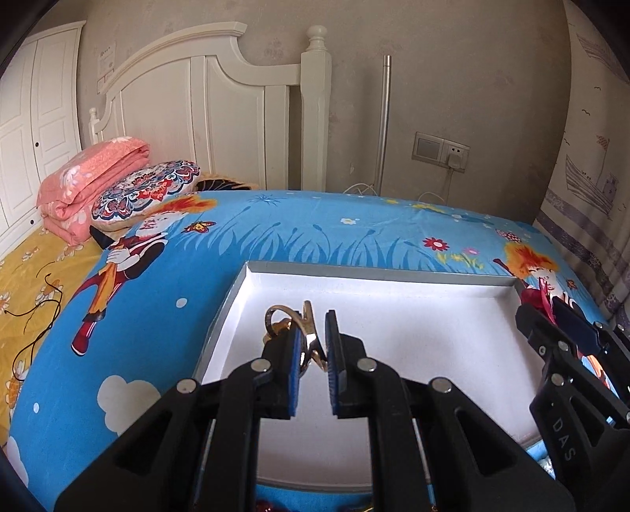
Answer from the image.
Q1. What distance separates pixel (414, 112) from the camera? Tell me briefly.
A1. 0.572 m or so.

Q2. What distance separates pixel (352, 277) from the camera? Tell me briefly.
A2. 0.215 m or so.

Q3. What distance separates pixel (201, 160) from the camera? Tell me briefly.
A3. 0.826 m or so.

